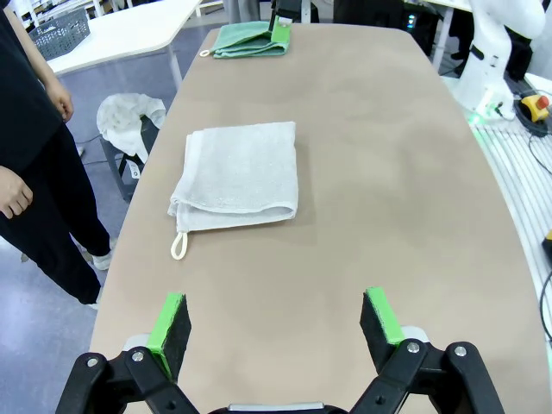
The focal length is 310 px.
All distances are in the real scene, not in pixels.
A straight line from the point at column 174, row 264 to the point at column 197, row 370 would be 0.139 m long.
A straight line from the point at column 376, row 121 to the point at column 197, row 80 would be 0.394 m long.
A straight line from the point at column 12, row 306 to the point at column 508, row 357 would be 2.018 m long.
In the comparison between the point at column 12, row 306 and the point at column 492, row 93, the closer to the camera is the point at column 492, row 93.
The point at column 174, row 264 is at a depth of 0.385 m.
